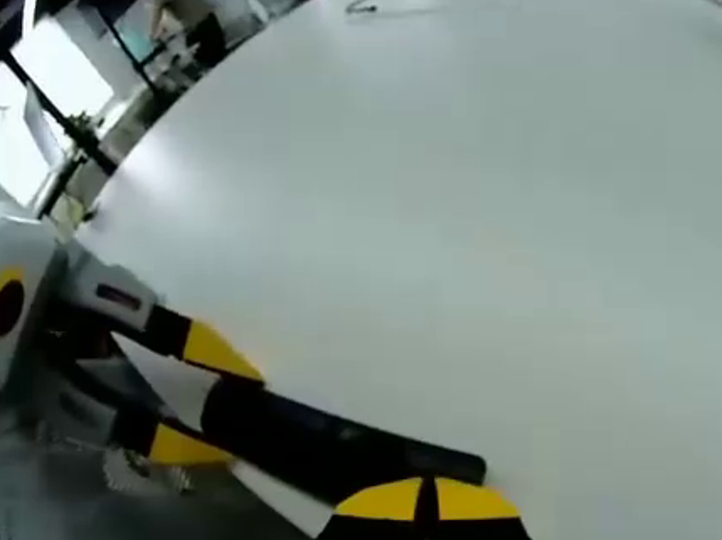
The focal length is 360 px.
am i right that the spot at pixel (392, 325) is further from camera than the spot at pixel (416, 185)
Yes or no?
No.
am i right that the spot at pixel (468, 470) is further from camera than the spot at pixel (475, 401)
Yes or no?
No.
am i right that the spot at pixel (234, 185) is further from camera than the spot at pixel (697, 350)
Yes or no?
Yes.
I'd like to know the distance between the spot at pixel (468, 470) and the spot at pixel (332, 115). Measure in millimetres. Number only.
306
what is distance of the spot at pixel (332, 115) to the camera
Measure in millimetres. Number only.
314
